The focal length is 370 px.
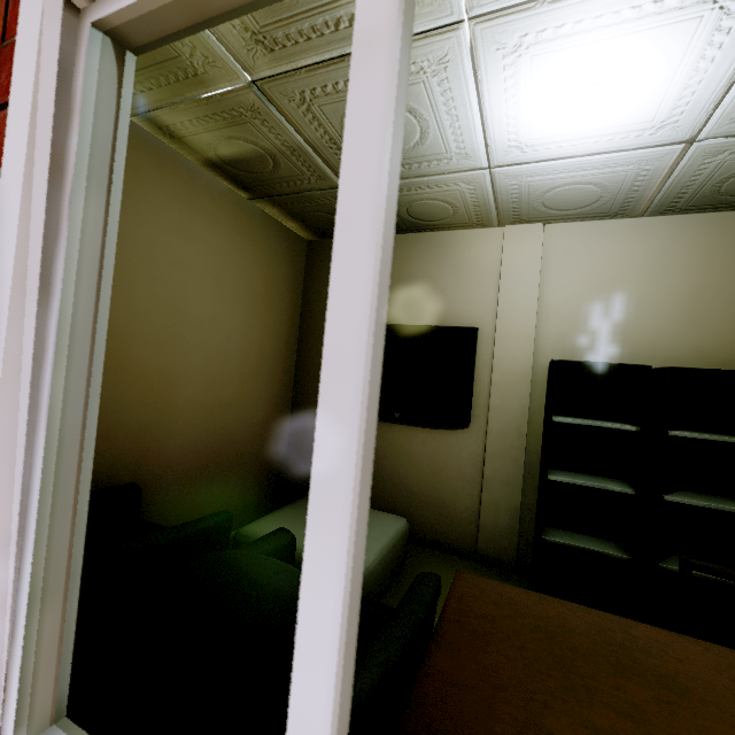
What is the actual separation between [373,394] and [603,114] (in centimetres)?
216

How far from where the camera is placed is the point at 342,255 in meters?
0.38

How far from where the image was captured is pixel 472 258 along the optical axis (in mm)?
3180

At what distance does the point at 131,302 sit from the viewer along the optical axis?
221 cm

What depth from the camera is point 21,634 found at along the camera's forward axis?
565 millimetres

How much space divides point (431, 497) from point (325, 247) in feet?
8.62

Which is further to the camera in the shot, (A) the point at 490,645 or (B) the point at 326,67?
(B) the point at 326,67

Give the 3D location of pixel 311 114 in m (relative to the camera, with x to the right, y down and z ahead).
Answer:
(-0.29, -1.34, 1.95)

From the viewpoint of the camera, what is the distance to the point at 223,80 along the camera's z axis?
1771 mm

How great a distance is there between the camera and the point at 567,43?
4.65 ft

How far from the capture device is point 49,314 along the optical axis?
0.58 m

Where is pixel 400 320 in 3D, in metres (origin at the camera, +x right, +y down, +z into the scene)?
(0.30, -0.43, 3.41)

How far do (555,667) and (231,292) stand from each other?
9.49 feet

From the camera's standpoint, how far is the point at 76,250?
590mm

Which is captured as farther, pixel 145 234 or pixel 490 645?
pixel 145 234

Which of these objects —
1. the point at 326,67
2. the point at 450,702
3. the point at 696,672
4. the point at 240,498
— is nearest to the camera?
the point at 450,702

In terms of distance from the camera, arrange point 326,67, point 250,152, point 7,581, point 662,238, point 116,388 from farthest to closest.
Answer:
point 662,238 → point 250,152 → point 116,388 → point 326,67 → point 7,581

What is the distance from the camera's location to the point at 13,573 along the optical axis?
573mm

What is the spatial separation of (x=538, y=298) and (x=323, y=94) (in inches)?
82.6

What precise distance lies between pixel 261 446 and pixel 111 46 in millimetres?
3140

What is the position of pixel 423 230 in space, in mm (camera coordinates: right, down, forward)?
(503, -1240, 3320)

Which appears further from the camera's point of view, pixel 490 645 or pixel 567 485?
pixel 567 485

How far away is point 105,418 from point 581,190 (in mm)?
3293
